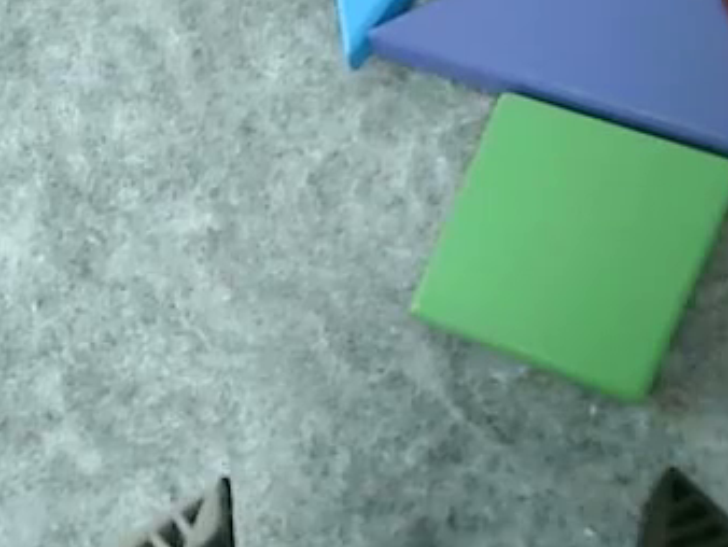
Between the point at (x=20, y=13) and the point at (x=330, y=537), the one closer to the camera is the point at (x=330, y=537).
The point at (x=617, y=330) sits 12.3 centimeters from the camera.
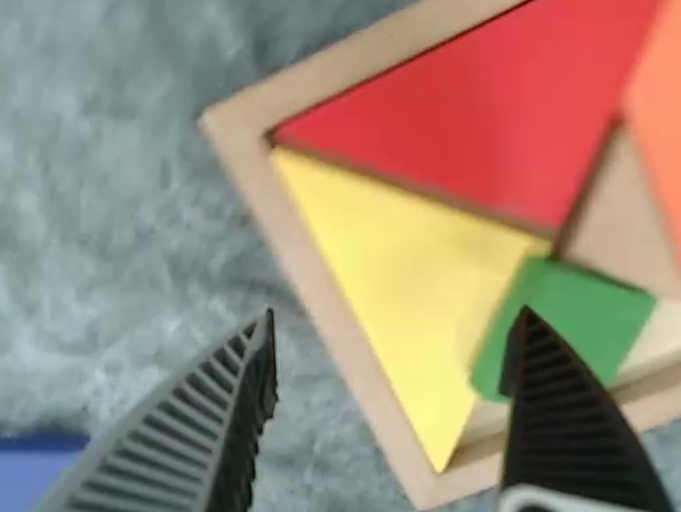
The point at (x=116, y=338) sits 14.3 centimeters from the camera.
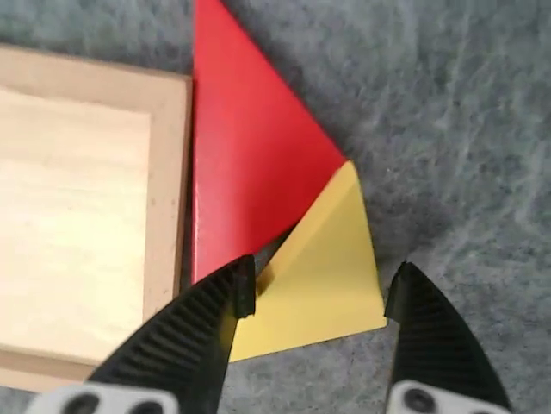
The point at (x=374, y=21) sits 11.0 centimeters from the camera.
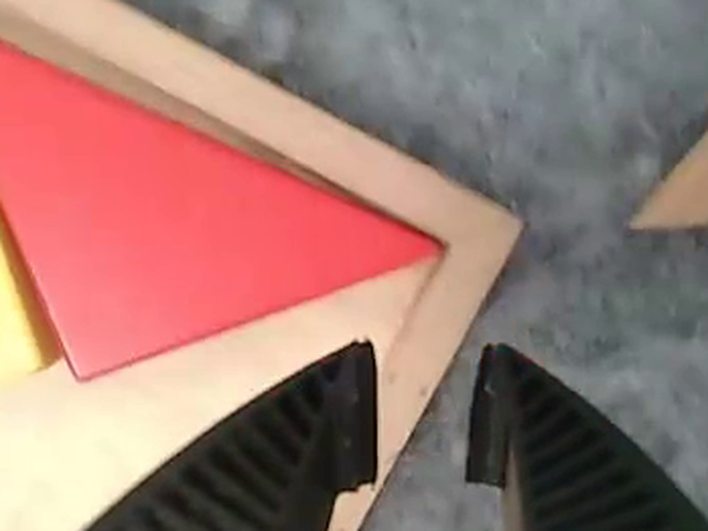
The point at (x=244, y=345) sits 17.2 centimeters from the camera.
